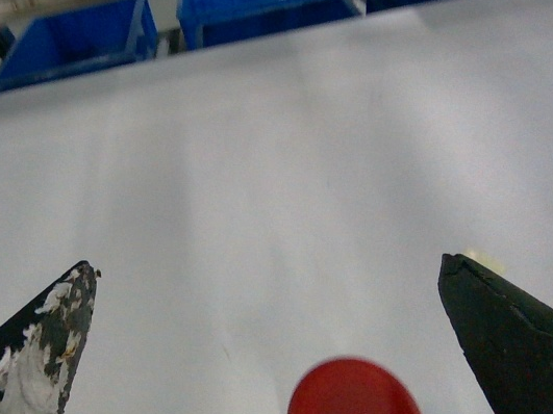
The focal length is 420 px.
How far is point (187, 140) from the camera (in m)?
0.327
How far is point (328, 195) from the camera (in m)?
0.273
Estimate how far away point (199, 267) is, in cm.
25.6
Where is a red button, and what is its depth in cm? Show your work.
Location: (332, 393)
Endpoints: (296, 389), (405, 389)
Size in the image = 405 - 296 = 109 px
Physical size ≈ 3.0 cm
Distance from the camera = focal length * physical size / size in the image = 420 * 3.0 / 109 = 11.6 cm
